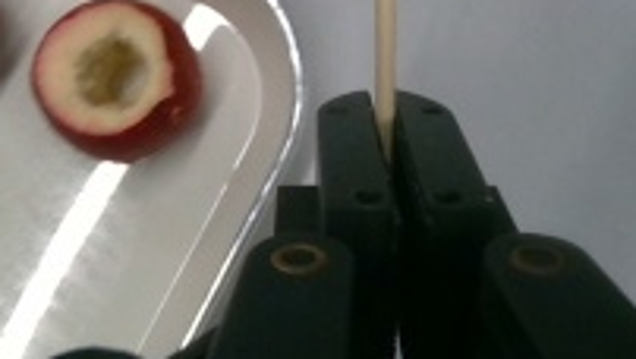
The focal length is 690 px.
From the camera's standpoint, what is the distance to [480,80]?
148mm

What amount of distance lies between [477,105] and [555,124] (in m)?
0.018

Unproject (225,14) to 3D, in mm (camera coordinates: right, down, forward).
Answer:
(-19, -35, 141)

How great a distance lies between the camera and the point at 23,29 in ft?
0.459

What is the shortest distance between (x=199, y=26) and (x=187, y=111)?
0.024m

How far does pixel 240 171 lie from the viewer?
0.465 feet

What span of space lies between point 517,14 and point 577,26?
14 mm

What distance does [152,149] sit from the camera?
129 millimetres

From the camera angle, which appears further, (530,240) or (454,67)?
(454,67)

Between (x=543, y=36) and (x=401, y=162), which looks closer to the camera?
(x=401, y=162)

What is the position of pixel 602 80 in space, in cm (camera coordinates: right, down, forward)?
(6.3, -2.2, 15.0)

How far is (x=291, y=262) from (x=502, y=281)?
0.021m

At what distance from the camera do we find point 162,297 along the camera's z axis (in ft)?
0.464

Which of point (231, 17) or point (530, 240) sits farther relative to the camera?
point (231, 17)

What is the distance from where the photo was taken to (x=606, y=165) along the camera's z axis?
0.150m

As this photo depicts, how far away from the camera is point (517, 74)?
14.9 cm

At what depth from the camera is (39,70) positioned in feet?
0.397

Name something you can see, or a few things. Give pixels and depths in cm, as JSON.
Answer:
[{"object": "tray", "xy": [262, 67], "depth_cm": 14.2}]
